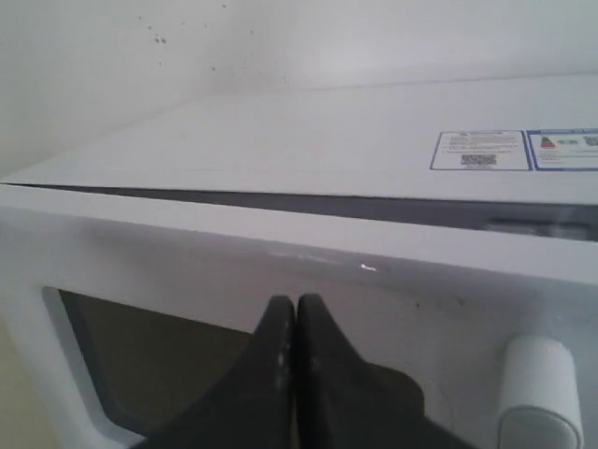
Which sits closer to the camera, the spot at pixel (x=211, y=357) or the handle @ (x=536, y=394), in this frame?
The handle @ (x=536, y=394) is the nearer one.

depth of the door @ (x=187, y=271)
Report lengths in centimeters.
Roughly 21.5 cm from the viewpoint.

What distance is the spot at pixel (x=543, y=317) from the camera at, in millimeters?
142 mm or so.

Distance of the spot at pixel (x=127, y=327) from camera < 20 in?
Yep.

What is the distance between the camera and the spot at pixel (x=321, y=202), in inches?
It's about 8.6 in away.

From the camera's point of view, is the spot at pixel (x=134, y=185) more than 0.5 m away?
Nope.

